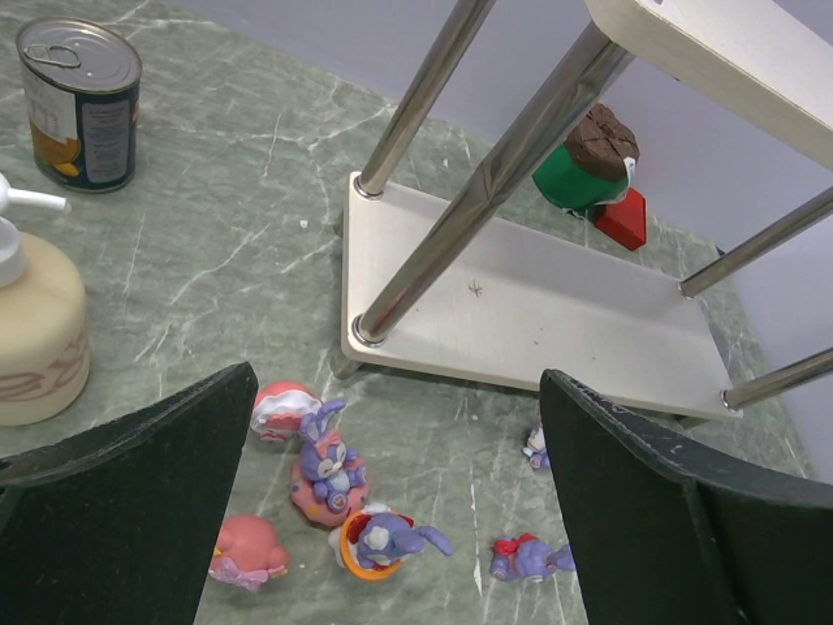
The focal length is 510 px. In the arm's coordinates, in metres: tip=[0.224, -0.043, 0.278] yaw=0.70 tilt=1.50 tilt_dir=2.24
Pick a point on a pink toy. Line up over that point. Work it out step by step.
Pink toy: pixel (250, 556)
Where the gripper would land: (237, 526)
Error right in the picture ~ 0.010 m
Error up in the picture ~ -0.016 m
Picture right, in the arm's axes = (cos(yaw), sin(yaw)) = (cos(0.70), sin(0.70)) = (0.765, 0.644)
Picture up, in the arm's axes = (-sin(yaw), cos(yaw)) = (-0.644, 0.765)
Move = error right * picture right + error up * picture up = 0.010 * (0.765, 0.644) + (-0.016) * (-0.644, 0.765) = (0.018, -0.006) m
Target = tip + move = (0.224, -0.043) + (0.018, -0.006) = (0.242, -0.049) m
Length of the move = sqrt(0.018**2 + (-0.006)**2) = 0.019 m
Lined up before the move (within 0.02 m)? 0.019 < 0.02, so yes
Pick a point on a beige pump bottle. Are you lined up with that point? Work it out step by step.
Beige pump bottle: pixel (44, 352)
Where the gripper would land: (237, 526)
Error right in the picture ~ -0.123 m
Error up in the picture ~ 0.062 m
Picture right, in the arm's axes = (cos(yaw), sin(yaw)) = (cos(0.70), sin(0.70)) = (0.765, 0.644)
Picture up, in the arm's axes = (-sin(yaw), cos(yaw)) = (-0.644, 0.765)
Move = error right * picture right + error up * picture up = -0.123 * (0.765, 0.644) + 0.062 * (-0.644, 0.765) = (-0.134, -0.032) m
Target = tip + move = (0.224, -0.043) + (-0.134, -0.032) = (0.090, -0.075) m
Length of the move = sqrt((-0.134)**2 + (-0.032)**2) = 0.138 m
Lined up (within 0.02 m)? 0.138 >= 0.02, so no
